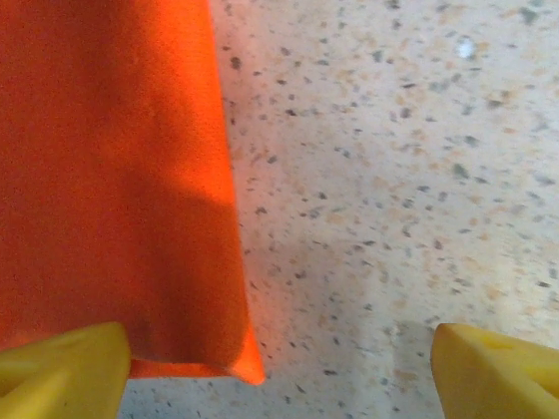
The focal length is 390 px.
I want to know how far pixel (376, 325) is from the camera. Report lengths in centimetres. 12.0cm
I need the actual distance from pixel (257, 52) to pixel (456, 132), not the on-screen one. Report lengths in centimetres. 5.9cm
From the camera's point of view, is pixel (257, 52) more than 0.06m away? yes
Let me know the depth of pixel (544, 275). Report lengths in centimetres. 9.9cm
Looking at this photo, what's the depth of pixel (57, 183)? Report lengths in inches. 5.3in
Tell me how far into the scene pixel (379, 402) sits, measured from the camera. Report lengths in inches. 5.0in
